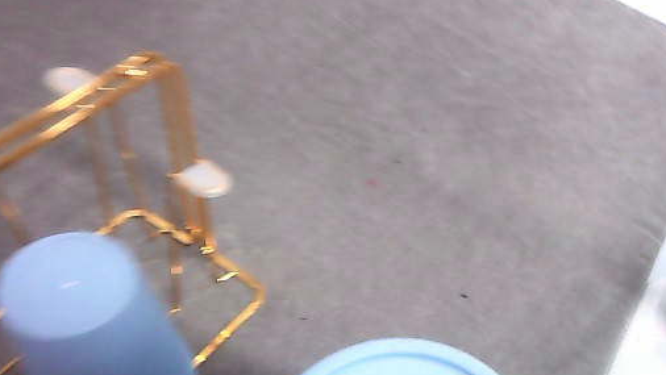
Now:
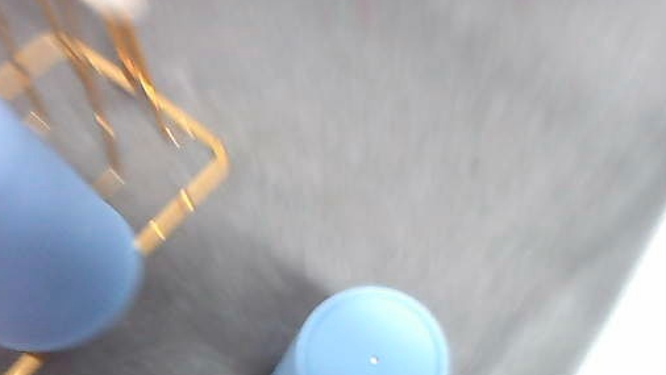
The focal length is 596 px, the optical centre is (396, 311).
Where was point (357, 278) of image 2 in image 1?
out of view
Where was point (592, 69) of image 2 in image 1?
[555, 218]
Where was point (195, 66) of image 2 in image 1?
[240, 226]
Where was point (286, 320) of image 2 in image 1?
out of view
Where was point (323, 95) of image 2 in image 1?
[340, 245]
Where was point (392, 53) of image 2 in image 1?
[394, 211]
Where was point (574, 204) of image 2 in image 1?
[548, 325]
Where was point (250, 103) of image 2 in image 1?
[283, 252]
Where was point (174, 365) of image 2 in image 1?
out of view
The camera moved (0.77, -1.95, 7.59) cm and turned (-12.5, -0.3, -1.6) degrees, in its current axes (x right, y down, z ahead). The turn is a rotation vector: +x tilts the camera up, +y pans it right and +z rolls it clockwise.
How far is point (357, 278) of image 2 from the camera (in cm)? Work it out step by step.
In image 1: out of view, so can't triangulate
Depth: about 36.6 cm
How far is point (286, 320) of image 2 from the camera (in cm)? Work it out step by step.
In image 1: out of view, so can't triangulate
Depth: about 34.9 cm
